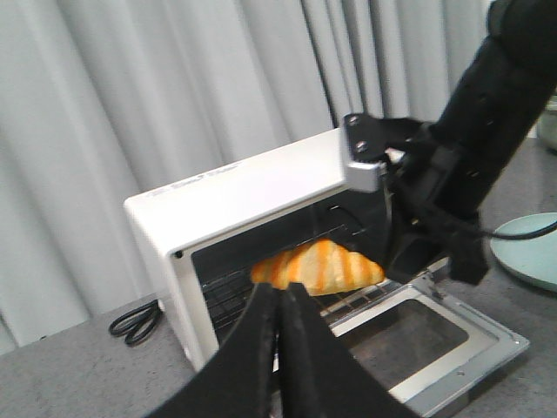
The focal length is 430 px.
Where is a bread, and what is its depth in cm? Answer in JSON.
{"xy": [322, 265], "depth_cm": 48.2}
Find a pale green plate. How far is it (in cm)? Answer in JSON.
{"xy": [531, 259], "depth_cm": 59.0}
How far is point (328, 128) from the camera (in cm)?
82.8
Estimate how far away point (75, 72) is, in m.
0.596
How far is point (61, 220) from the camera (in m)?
0.635
